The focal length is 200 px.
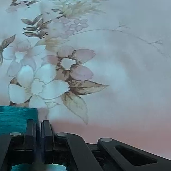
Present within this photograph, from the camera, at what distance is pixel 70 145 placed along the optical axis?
9.0 cm

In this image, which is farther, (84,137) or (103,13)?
(103,13)

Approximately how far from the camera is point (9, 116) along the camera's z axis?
157mm

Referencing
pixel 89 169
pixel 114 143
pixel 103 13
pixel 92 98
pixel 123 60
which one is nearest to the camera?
pixel 89 169

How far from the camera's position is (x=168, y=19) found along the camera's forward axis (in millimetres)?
220

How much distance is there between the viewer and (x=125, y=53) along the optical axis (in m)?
0.194

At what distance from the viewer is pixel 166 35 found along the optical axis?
20.4cm

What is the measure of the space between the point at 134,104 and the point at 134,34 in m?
0.088

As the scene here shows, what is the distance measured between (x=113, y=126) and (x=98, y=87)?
39 millimetres

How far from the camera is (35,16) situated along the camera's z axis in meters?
0.255

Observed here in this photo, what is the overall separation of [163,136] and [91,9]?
17.8 centimetres

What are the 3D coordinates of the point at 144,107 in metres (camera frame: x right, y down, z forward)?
(0.048, 0.017, 0.156)

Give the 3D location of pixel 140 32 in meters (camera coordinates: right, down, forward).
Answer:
(0.062, -0.057, 0.211)

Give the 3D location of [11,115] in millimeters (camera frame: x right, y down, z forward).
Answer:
(-60, 25, 157)

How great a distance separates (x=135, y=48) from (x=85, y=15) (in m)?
0.082

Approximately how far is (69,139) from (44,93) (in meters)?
0.085

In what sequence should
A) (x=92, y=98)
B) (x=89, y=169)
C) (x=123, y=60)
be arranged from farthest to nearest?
(x=123, y=60)
(x=92, y=98)
(x=89, y=169)

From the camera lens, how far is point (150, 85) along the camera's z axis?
0.168 meters

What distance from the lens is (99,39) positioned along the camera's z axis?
21.1 centimetres

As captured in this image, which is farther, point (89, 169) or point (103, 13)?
point (103, 13)

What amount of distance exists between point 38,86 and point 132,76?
0.085m

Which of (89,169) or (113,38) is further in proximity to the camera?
(113,38)

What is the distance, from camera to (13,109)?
6.41 inches
